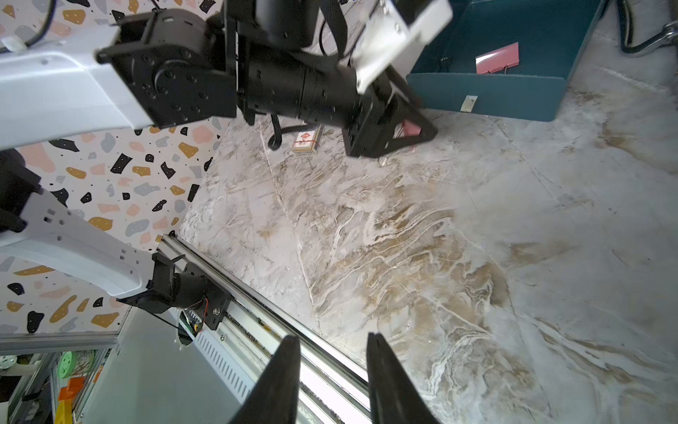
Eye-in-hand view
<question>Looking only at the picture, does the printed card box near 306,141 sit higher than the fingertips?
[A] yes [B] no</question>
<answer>[A]</answer>
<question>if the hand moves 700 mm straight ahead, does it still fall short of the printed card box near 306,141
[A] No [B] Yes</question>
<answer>[A]</answer>
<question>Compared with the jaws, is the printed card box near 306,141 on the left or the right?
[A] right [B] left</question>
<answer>[B]</answer>
